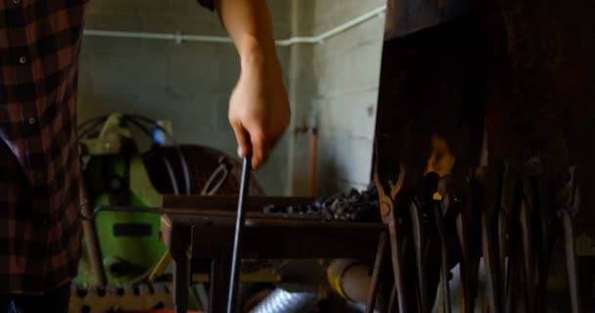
farthest of the green machine at x=137, y=192 and the spot at pixel x=576, y=51: green machine at x=137, y=192
the green machine at x=137, y=192 to the coal pile at x=335, y=207 dist (m): 1.46
range to the coal pile (m): 2.70
the spot at pixel x=2, y=255 distance from lens (m): 2.03
the spot at pixel x=112, y=243 depth (m): 3.98
the spot at pixel x=569, y=226 distance from viewpoint (m): 2.22
distance between the spot at pixel x=2, y=255 and the spot at pixel x=569, y=226 (m): 1.26
the spot at pixel x=576, y=51 to the spot at pixel x=112, y=243 dist (m): 2.18
